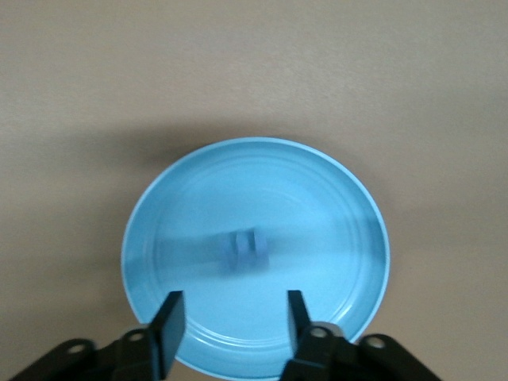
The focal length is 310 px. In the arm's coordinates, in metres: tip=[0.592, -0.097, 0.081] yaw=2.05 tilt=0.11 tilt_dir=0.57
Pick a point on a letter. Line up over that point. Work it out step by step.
Letter: at (244, 252)
Spot straight below the gripper: (239, 247)
Gap right in the picture ≈ 0.004 m
Gap up in the picture ≈ -0.005 m
Picture right, in the arm's axes = (cos(yaw), sin(yaw)) = (cos(2.05), sin(2.05)) = (-0.461, 0.887)
Picture up, in the arm's axes = (-sin(yaw), cos(yaw)) = (-0.887, -0.461)
Move = gap right * picture right + gap up * picture up = 0.004 * (-0.461, 0.887) + (-0.005) * (-0.887, -0.461) = (0.003, 0.006) m
Target = tip + move = (0.592, -0.097) + (0.003, 0.006) = (0.595, -0.091) m
Length of the move = sqrt(0.003^2 + 0.006^2) = 0.007 m
Already lined up (within 0.02 m)? 0.007 < 0.02, so yes
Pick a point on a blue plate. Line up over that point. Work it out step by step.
Blue plate: at (332, 198)
Spot straight below the gripper: (239, 247)
Gap right in the picture ≈ 0.071 m
Gap up in the picture ≈ 0.036 m
Picture right, in the arm's axes = (cos(yaw), sin(yaw)) = (cos(2.05), sin(2.05)) = (-0.461, 0.887)
Picture up, in the arm's axes = (-sin(yaw), cos(yaw)) = (-0.887, -0.461)
Move = gap right * picture right + gap up * picture up = 0.071 * (-0.461, 0.887) + 0.036 * (-0.887, -0.461) = (-0.065, 0.046) m
Target = tip + move = (0.592, -0.097) + (-0.065, 0.046) = (0.527, -0.051) m
Length of the move = sqrt((-0.065)^2 + 0.046^2) = 0.080 m
Already lined up (within 0.02 m)? 0.080 >= 0.02, so no
